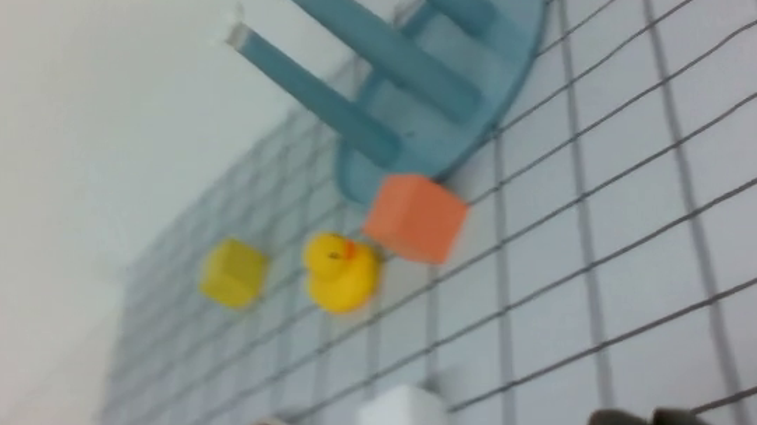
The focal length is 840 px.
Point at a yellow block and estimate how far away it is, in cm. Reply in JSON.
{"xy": [235, 274], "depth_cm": 60.9}
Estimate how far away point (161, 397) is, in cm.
69.0
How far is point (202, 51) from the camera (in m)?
0.733
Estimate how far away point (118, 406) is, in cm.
77.5
